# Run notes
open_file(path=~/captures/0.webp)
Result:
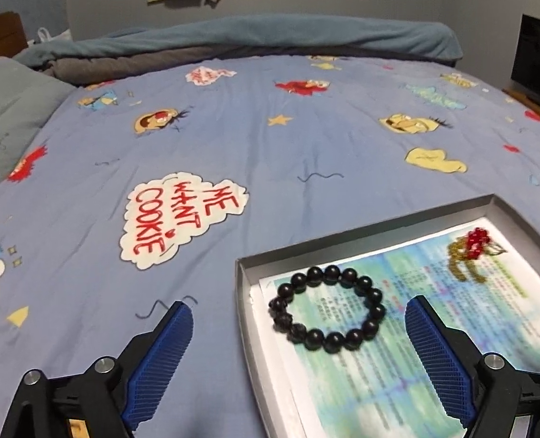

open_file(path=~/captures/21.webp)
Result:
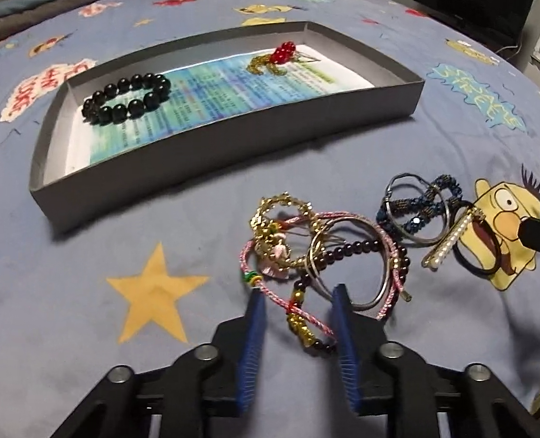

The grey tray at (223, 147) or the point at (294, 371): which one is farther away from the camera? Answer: grey tray at (223, 147)
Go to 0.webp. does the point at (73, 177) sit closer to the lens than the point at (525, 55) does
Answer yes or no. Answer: yes
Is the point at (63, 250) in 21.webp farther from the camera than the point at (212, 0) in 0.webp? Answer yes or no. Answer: no
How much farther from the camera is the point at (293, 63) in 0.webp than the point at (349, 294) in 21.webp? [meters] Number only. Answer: 0.703
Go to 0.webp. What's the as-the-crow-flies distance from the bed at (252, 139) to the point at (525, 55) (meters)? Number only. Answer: 1.695
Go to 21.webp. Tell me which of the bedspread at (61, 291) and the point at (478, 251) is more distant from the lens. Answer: point at (478, 251)
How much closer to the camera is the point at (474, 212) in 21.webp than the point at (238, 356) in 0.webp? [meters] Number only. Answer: 0.031
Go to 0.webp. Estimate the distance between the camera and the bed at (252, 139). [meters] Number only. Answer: 0.453
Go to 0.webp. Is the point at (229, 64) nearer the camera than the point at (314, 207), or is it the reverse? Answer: point at (314, 207)
